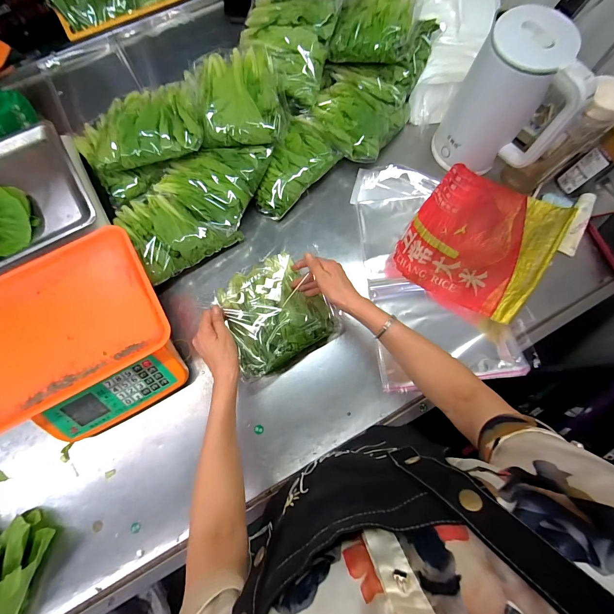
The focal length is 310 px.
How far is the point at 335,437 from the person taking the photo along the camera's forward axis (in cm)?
56.3

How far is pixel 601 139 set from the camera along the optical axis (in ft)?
1.995

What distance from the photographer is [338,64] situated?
71.2 centimetres

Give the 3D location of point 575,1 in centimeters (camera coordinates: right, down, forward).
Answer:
(53.4, -60.9, 62.6)

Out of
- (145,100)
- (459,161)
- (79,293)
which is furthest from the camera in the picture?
(459,161)

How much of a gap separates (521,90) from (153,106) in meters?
0.642

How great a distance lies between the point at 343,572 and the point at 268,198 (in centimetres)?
59.1

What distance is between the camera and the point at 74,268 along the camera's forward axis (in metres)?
0.528

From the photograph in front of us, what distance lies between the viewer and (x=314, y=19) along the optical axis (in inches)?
23.58

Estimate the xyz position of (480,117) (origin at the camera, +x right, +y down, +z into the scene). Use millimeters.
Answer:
(323, -352, 583)

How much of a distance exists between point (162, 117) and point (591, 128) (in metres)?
0.760

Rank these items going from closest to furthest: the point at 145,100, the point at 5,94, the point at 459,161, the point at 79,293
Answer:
the point at 79,293
the point at 145,100
the point at 459,161
the point at 5,94

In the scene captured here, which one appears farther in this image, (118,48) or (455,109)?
(118,48)

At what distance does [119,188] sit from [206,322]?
0.354 m

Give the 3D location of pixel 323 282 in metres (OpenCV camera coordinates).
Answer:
(0.028, -0.041, 0.518)

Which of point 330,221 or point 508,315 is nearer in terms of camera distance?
point 508,315

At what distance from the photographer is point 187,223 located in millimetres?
589

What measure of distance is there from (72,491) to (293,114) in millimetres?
838

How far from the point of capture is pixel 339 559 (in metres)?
0.237

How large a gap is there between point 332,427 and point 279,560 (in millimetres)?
317

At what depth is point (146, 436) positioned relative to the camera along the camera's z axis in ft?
1.872

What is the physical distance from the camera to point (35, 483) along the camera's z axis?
564 millimetres
